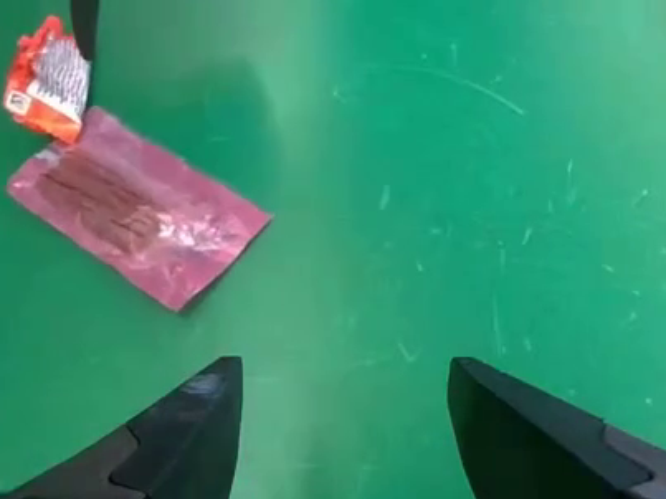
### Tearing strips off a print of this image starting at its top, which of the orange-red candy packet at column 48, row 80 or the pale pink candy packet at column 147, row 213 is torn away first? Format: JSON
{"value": "the orange-red candy packet"}

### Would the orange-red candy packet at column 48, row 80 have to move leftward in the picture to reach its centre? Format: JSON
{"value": "no"}

